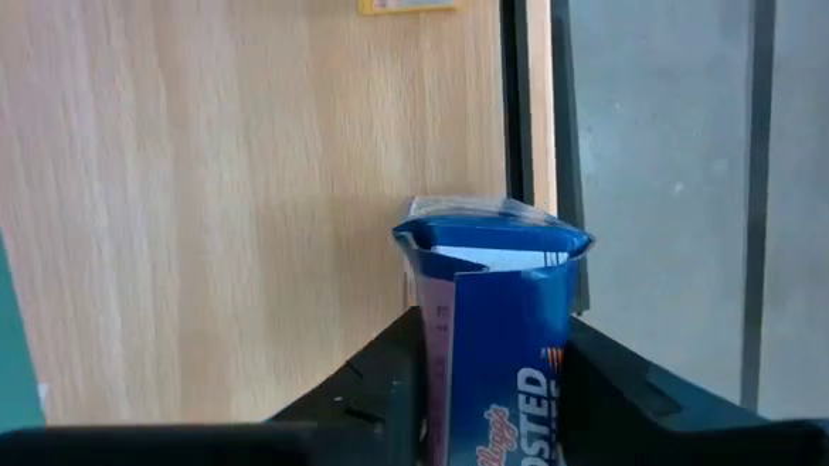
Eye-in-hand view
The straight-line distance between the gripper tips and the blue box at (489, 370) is three centimetres.
